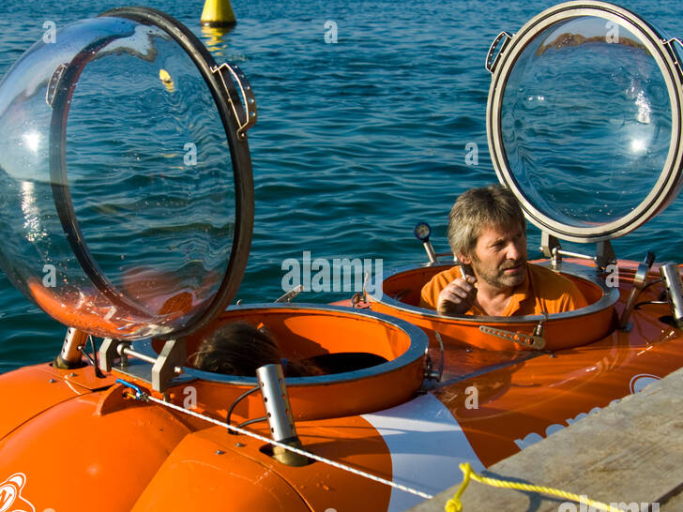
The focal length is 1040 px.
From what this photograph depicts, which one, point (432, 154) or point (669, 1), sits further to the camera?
point (669, 1)

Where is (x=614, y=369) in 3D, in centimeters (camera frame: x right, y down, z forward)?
(103, 43, 390)

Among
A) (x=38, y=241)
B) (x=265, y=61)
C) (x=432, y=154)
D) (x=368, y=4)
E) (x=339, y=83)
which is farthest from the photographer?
(x=368, y=4)

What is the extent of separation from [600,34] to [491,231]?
1.16m

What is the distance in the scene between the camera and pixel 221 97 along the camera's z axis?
2.78m

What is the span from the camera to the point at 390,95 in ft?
47.7

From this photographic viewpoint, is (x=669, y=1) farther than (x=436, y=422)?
Yes

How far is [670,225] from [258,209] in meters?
3.48

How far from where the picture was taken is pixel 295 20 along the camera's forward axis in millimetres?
29745

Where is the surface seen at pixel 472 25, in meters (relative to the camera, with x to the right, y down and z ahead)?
(3.35, -5.89, 27.03)

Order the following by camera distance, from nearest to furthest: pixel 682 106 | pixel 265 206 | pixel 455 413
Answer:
pixel 455 413 → pixel 682 106 → pixel 265 206

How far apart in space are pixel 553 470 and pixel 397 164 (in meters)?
8.31

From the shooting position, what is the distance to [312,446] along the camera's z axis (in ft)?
10.3

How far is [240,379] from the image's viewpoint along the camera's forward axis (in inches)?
131

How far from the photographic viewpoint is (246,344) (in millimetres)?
3551

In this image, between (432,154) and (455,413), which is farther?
(432,154)

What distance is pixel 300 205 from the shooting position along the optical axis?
8.99 meters

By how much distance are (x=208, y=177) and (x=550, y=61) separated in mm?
2515

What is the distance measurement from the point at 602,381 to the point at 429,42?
62.0 ft

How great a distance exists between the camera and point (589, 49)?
4750 millimetres

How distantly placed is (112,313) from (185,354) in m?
0.43

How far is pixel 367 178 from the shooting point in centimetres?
993

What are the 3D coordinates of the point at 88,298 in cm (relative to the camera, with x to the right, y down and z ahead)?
(-72, 12, 295)
